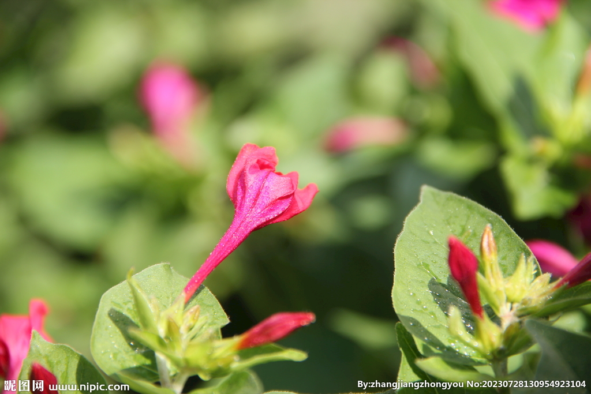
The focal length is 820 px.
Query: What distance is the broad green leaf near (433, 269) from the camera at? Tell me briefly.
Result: Close to 20.5 centimeters.
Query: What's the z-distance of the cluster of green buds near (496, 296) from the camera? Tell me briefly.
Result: Depth: 19.7 centimeters.
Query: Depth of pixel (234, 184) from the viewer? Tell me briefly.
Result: About 21.4 centimeters.
